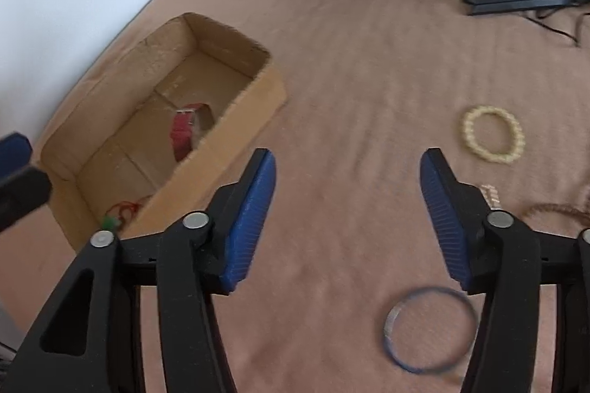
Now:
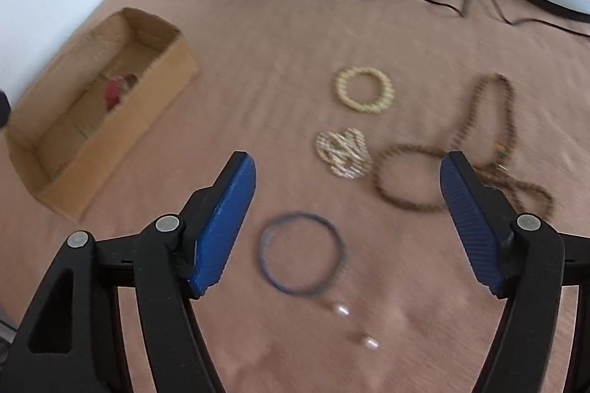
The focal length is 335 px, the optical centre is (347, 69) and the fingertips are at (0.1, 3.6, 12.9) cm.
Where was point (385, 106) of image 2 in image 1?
[517, 155]
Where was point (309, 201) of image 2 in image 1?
[441, 272]
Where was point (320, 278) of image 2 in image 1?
[451, 354]
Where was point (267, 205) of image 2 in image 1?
[391, 277]
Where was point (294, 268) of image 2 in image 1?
[423, 346]
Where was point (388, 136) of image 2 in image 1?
[522, 192]
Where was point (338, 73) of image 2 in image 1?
[463, 114]
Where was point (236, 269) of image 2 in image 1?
[354, 348]
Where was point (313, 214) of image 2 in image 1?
[445, 287]
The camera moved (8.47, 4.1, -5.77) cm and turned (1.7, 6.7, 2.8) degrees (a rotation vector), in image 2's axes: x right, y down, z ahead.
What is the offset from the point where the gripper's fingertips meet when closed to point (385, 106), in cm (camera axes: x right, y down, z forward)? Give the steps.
Same point in image 1: (517, 155)
Lens distortion: too large to triangulate
Depth ≈ 33.5 cm
Right of the camera = (x − centre x) × depth ÷ focal length = (385 − 347) × 33.5 ÷ 335 = 3.8 cm
Down from the camera = (y − centre y) × depth ÷ focal length = (106 − 69) × 33.5 ÷ 335 = 3.7 cm
From the fingertips = (right, down, depth) − fingertips = (3.8, 3.7, 33.5) − (0.1, 3.6, 12.9) = (3.7, 0.1, 20.6) cm
Is that point where the fingertips would close? no
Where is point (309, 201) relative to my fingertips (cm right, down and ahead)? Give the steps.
Same point in image 1: (441, 272)
Lens distortion: too large to triangulate
Depth ≈ 26.8 cm
Right of the camera ≈ -3.3 cm
Down from the camera ≈ 11.3 cm
From the fingertips = (right, down, depth) − fingertips = (-3.3, 11.3, 26.8) − (0.1, 3.6, 12.9) = (-3.4, 7.7, 13.9) cm
Is that point where the fingertips would close? no
